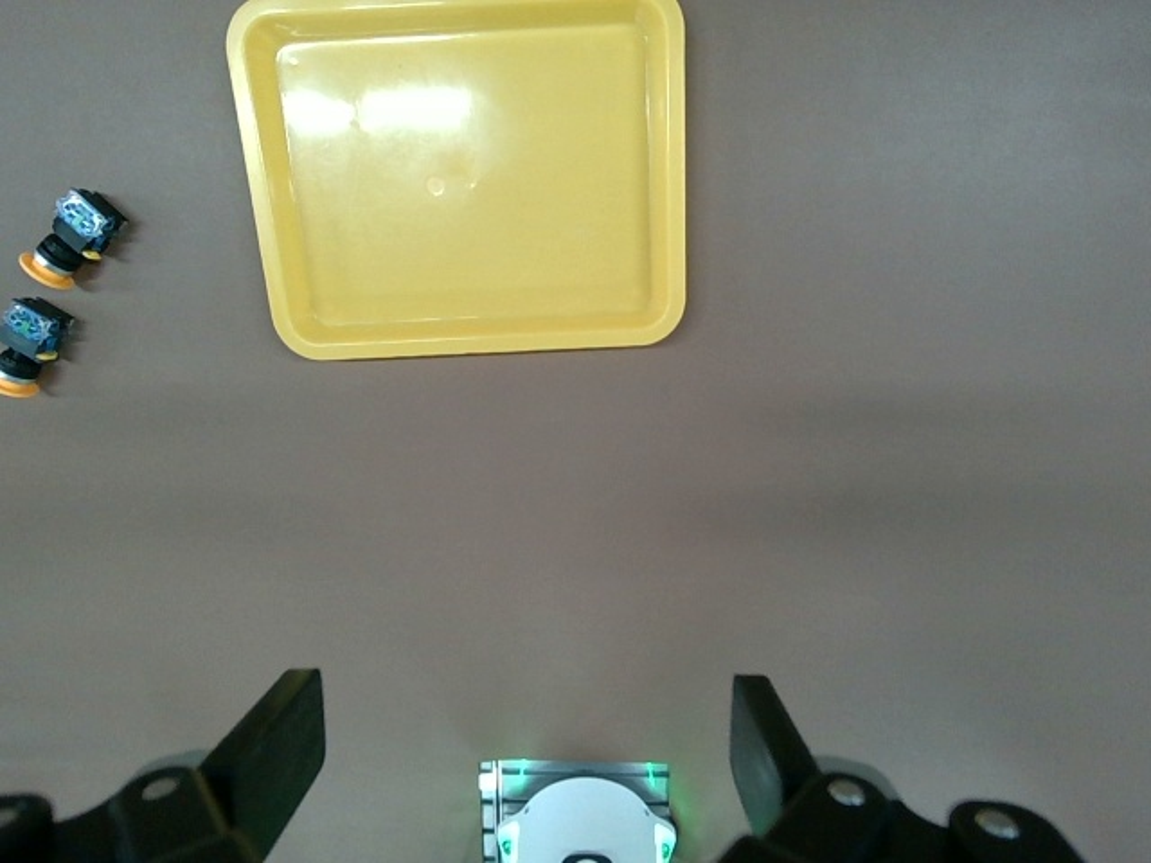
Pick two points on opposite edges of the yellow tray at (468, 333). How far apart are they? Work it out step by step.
True size ≈ 33.9 cm
Edges: (249, 180), (686, 180)
Size in the image = 686 - 249 = 437 px
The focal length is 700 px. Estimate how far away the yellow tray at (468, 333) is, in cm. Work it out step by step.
Distance from the camera = focal length · true size / size in the image = 700 · 33.9 / 437 = 54.3 cm
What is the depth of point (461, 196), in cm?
56.2
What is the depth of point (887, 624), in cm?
66.1
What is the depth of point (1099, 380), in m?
0.593
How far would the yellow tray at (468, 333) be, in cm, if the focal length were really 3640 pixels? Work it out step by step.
Distance from the camera = focal length · true size / size in the image = 3640 · 33.9 / 437 = 282.4 cm
